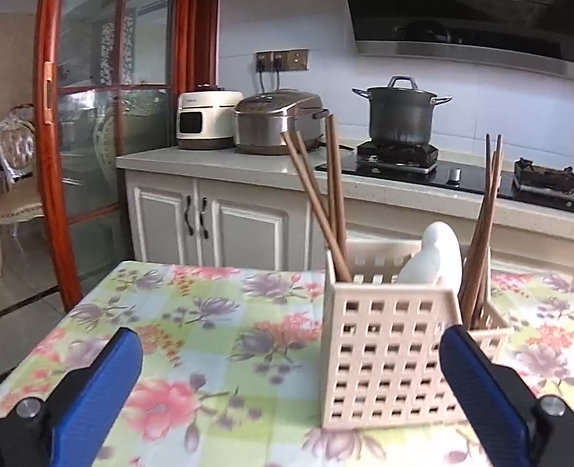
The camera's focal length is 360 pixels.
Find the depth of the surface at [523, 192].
around 77.3 cm

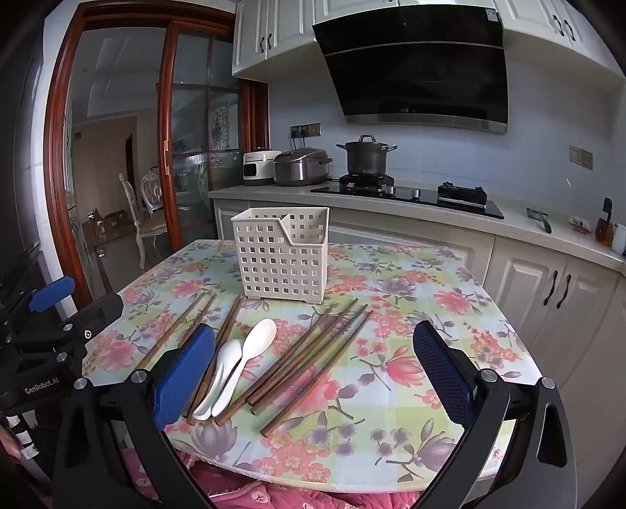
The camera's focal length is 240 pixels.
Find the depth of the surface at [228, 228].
around 142.8 cm

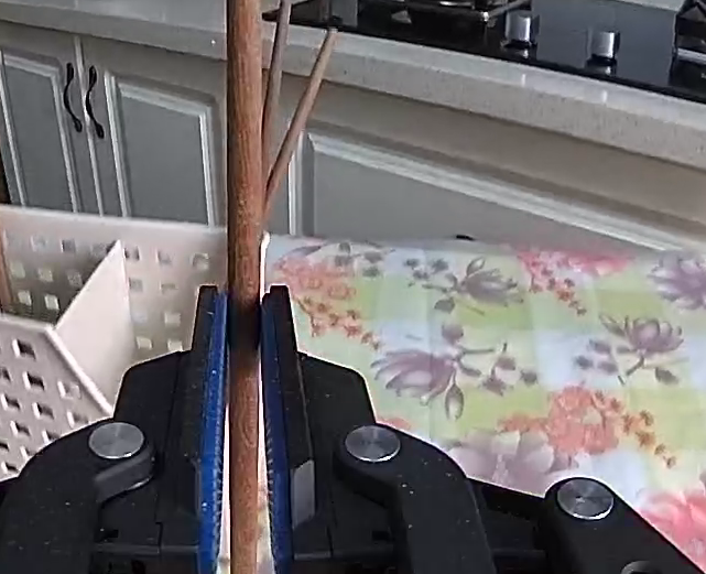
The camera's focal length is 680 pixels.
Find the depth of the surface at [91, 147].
around 114.0 cm

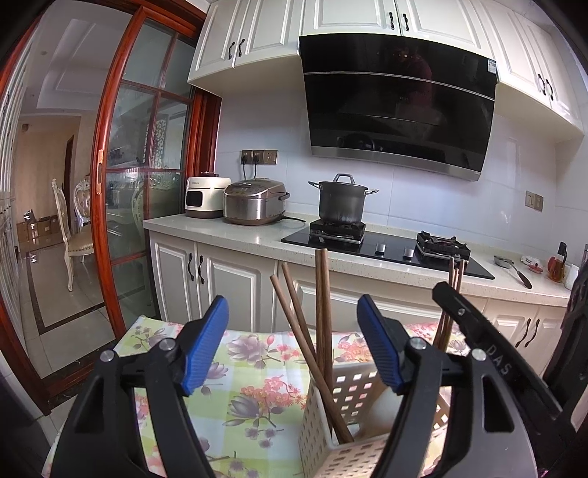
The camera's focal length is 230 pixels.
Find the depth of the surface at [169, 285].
around 104.9 cm

